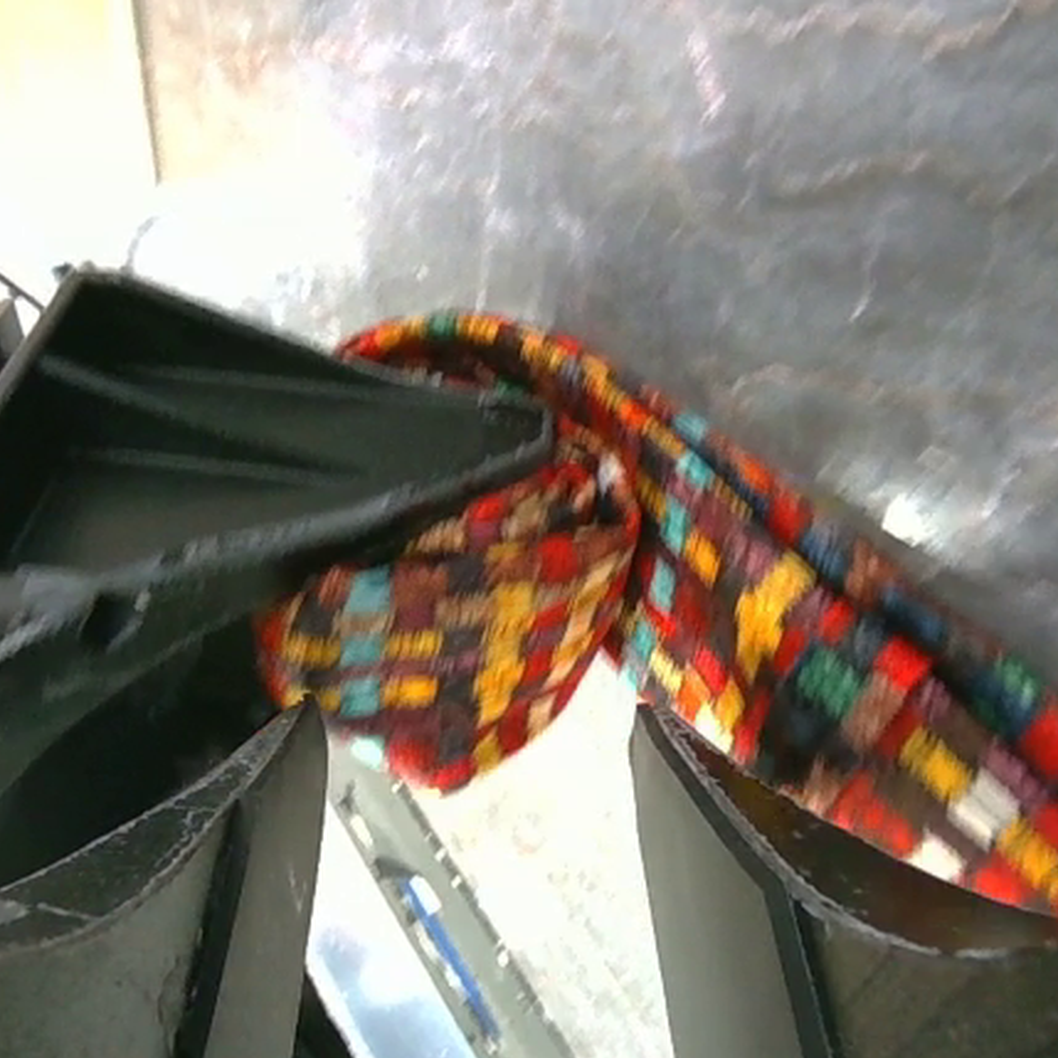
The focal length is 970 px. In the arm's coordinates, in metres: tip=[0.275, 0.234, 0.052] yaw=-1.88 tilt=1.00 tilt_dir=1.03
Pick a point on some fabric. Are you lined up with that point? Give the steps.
Fabric: at (659, 553)
Where the gripper would land if lowered vertically: (545, 697)
Error right in the image ~ -0.003 m
Error up in the image ~ 0.017 m
Image right, in the arm's axes = (cos(yaw), sin(yaw)) = (cos(-1.88), sin(-1.88)) = (-0.304, -0.953)
Image up, in the arm's axes = (-sin(yaw), cos(yaw)) = (0.953, -0.304)
Move = error right * image right + error up * image up = -0.003 * (-0.304, -0.953) + 0.017 * (0.953, -0.304) = (0.017, -0.002) m
New position = tip + move = (0.275, 0.234) + (0.017, -0.002) = (0.292, 0.232) m
Length of the move = sqrt(0.017**2 + (-0.002)**2) = 0.017 m
Lined up (within 0.02 m)? 0.017 < 0.02, so yes
